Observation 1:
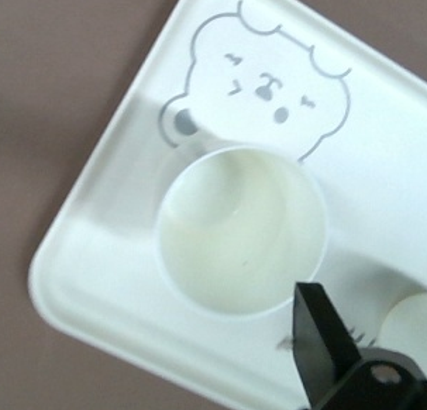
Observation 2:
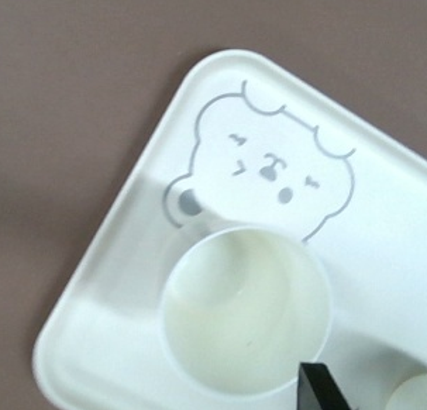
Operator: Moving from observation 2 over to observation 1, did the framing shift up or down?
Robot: down
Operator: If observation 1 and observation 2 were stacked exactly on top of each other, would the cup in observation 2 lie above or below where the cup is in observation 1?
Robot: below
